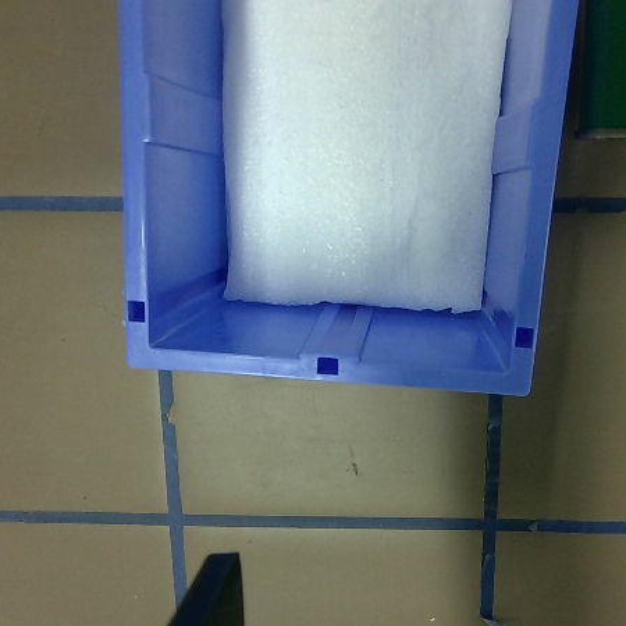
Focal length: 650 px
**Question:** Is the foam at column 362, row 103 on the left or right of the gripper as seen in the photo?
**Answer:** Left.

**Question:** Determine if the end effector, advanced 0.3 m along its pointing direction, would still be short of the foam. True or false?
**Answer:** False.

